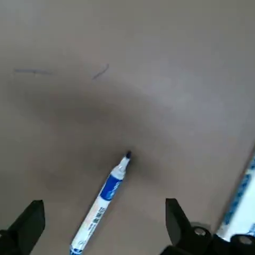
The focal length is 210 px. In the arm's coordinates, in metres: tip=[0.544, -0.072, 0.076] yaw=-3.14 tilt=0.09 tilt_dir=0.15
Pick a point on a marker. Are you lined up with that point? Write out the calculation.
Marker: at (101, 199)
Where the gripper would land: (115, 171)
Offset right in the picture ≈ -0.015 m
Offset up in the picture ≈ -0.032 m
Picture right, in the arm's axes = (cos(yaw), sin(yaw)) = (cos(-3.14), sin(-3.14)) = (-1.000, -0.002)
Picture up, in the arm's axes = (-sin(yaw), cos(yaw)) = (0.002, -1.000)
Move = offset right * picture right + offset up * picture up = -0.015 * (-1.000, -0.002) + (-0.032) * (0.002, -1.000) = (0.015, 0.032) m
Goal = tip + move = (0.544, -0.072) + (0.015, 0.032) = (0.559, -0.040) m
Length of the move = sqrt(0.015^2 + 0.032^2) = 0.035 m
Lined up (within 0.02 m)? 0.035 >= 0.02, so no
